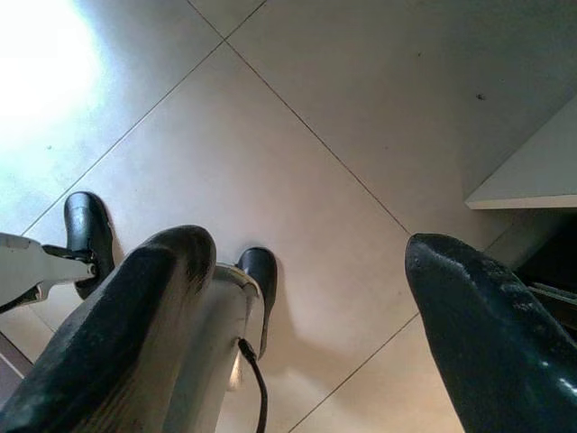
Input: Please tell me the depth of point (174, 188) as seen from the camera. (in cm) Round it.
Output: 65
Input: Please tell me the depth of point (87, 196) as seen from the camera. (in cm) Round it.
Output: 63
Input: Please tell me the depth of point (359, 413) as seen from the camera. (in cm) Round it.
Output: 66
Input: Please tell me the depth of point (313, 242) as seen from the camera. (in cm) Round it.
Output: 65
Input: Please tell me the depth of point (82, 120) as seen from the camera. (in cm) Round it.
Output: 65
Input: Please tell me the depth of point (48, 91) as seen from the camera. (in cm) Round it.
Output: 65
